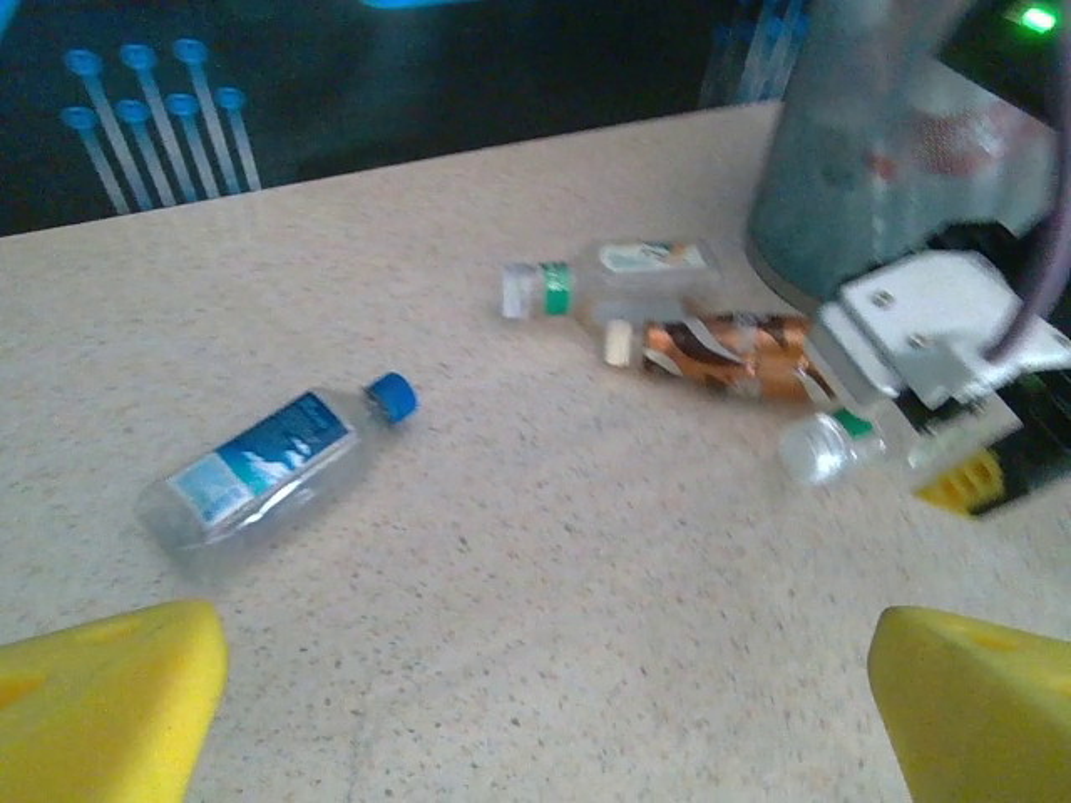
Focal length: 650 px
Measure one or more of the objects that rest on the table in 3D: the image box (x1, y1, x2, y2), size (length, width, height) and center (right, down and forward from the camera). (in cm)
clear plastic bottle: [136, 373, 417, 575]; [15.9, 4.8, 5.6]; [-13.7, 4.1, 37.8] cm

